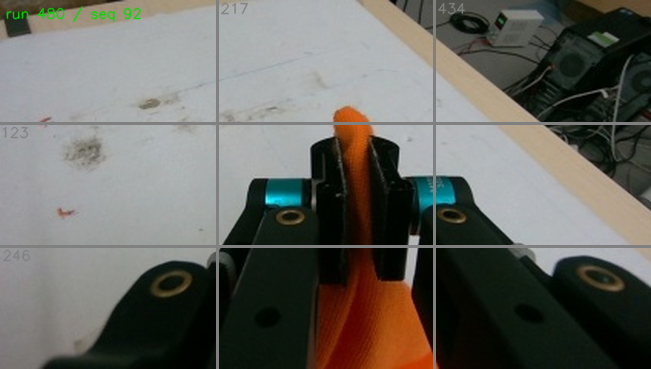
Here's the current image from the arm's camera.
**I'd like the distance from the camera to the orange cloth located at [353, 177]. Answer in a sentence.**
The camera is separated from the orange cloth located at [353, 177] by 0.107 m.

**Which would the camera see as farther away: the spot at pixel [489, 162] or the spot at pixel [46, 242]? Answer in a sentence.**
Ranking the spot at pixel [489, 162] and the spot at pixel [46, 242] by depth, the farther comes out as the spot at pixel [489, 162].

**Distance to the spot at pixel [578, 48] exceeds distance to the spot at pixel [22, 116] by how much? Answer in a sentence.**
The spot at pixel [578, 48] is more remote from the camera than the spot at pixel [22, 116] by 0.882 m.

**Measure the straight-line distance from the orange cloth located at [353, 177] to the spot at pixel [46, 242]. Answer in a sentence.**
The segment joining the orange cloth located at [353, 177] and the spot at pixel [46, 242] has a length of 0.220 m.

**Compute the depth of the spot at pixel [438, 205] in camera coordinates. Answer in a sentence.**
In camera coordinates, the spot at pixel [438, 205] has a depth of 0.080 m.

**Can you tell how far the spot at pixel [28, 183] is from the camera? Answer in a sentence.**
The camera is separated from the spot at pixel [28, 183] by 0.237 m.

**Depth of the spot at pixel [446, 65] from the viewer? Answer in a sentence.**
Measured from the camera, the spot at pixel [446, 65] is 0.380 m away.

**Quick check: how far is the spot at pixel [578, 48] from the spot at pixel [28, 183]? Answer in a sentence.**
Measured in 3D, the distance from the spot at pixel [578, 48] to the spot at pixel [28, 183] is 1.501 m.

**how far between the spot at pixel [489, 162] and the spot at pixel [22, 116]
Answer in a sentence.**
The Euclidean distance from the spot at pixel [489, 162] to the spot at pixel [22, 116] measures 0.394 m.

